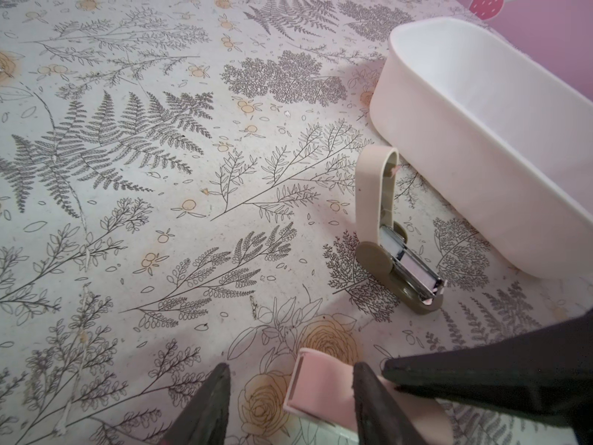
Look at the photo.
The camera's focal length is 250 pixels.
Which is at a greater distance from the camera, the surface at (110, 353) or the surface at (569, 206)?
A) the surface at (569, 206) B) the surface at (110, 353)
A
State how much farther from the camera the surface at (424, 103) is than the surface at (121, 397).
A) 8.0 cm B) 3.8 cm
A
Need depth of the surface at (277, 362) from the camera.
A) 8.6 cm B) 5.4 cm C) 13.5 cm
C
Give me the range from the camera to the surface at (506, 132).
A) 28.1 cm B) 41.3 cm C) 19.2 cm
A
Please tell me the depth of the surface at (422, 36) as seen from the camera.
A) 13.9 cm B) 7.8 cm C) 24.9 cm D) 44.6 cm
C
